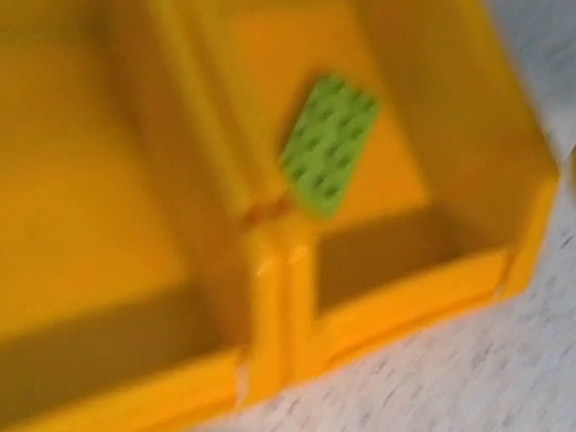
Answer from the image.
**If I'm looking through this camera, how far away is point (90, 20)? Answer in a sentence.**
Relative to the camera, point (90, 20) sits at a depth of 29.0 cm.

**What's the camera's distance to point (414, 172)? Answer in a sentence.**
The distance between the lens and point (414, 172) is 32.6 cm.

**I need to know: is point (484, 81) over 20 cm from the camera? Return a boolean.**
true

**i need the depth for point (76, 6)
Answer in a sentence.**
Point (76, 6) has a depth from the camera of 28.0 cm.

